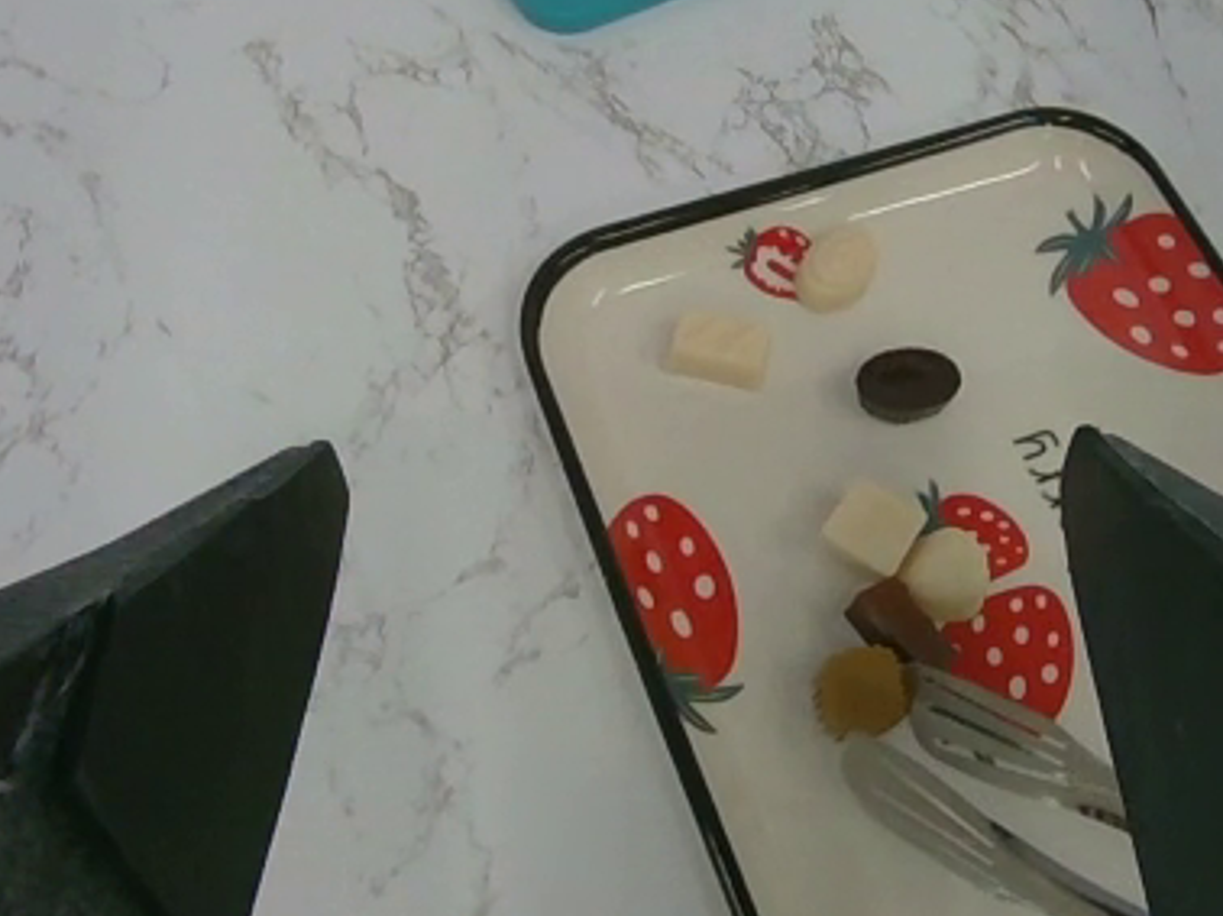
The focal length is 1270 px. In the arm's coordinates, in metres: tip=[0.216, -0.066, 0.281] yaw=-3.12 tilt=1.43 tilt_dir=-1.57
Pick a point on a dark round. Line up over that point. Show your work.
Dark round: pixel (904, 383)
Going straight down, the gripper lands at: (615, 844)
Error right in the picture ≈ 0.094 m
Error up in the picture ≈ 0.148 m
Picture right, in the arm's axes = (cos(yaw), sin(yaw)) = (cos(-3.12), sin(-3.12)) = (-1.000, -0.022)
Picture up, in the arm's axes = (-sin(yaw), cos(yaw)) = (0.022, -1.000)
Move = error right × picture right + error up × picture up = 0.094 × (-1.000, -0.022) + 0.148 × (0.022, -1.000) = (-0.091, -0.150) m
Goal = tip + move = (0.216, -0.066) + (-0.091, -0.150) = (0.125, -0.216) m
Length of the move = √((-0.091)² + (-0.150)²) = 0.175 m
Lined up before the move (within 0.02 m)? 0.175 ≥ 0.02, so no
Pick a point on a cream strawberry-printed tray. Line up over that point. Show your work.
Cream strawberry-printed tray: pixel (1040, 254)
Going straight down, the gripper lands at: (615, 844)
Error right in the picture ≈ 0.159 m
Error up in the picture ≈ 0.217 m
Picture right, in the arm's axes = (cos(yaw), sin(yaw)) = (cos(-3.12), sin(-3.12)) = (-1.000, -0.022)
Picture up, in the arm's axes = (-sin(yaw), cos(yaw)) = (0.022, -1.000)
Move = error right × picture right + error up × picture up = 0.159 × (-1.000, -0.022) + 0.217 × (0.022, -1.000) = (-0.154, -0.220) m
Goal = tip + move = (0.216, -0.066) + (-0.154, -0.220) = (0.062, -0.286) m
Length of the move = √((-0.154)² + (-0.220)²) = 0.269 m
Lined up before the move (within 0.02 m)? 0.269 ≥ 0.02, so no
